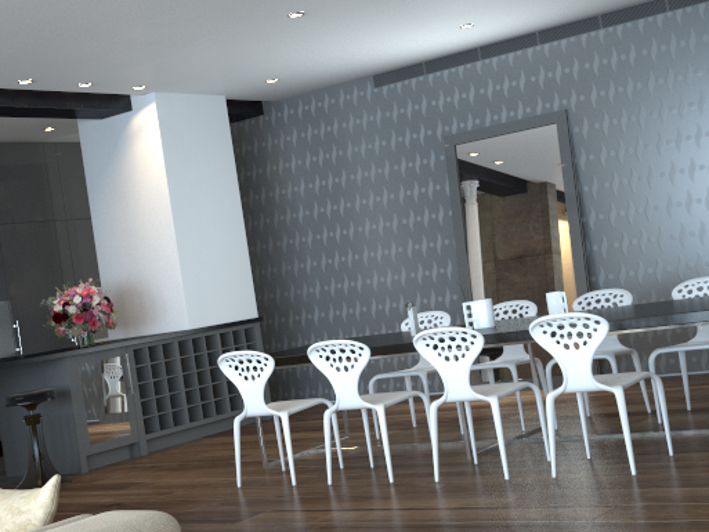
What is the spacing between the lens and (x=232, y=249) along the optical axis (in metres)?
11.0

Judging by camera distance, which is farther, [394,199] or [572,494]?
[394,199]

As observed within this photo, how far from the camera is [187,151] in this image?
1071 centimetres

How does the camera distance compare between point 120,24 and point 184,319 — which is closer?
point 120,24

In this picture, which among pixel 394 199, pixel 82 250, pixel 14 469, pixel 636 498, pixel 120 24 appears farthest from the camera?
pixel 82 250

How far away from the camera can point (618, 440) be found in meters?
7.18

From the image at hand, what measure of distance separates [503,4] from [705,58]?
5.70 ft

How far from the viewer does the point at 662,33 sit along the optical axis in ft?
32.0

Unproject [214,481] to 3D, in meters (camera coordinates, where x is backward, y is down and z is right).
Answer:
(-7.92, 1.39, -0.90)

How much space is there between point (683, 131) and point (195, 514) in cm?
515

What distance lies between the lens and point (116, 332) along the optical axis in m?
10.9

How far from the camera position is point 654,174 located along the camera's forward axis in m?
9.88

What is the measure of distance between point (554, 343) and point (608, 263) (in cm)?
408

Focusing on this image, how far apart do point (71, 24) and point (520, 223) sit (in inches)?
175

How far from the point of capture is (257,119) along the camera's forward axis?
1216cm

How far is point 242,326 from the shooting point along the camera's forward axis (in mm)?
11081

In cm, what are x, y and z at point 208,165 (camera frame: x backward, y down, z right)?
(-1091, -90, -131)

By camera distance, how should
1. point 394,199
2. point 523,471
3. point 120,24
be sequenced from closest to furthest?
point 523,471 < point 120,24 < point 394,199

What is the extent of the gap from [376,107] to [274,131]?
123 centimetres

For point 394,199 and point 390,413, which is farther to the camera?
point 394,199

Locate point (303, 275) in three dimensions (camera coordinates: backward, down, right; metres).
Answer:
(-11.99, 0.09, -0.50)

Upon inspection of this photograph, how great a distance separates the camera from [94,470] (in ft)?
30.9

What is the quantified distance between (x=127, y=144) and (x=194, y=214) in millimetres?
852
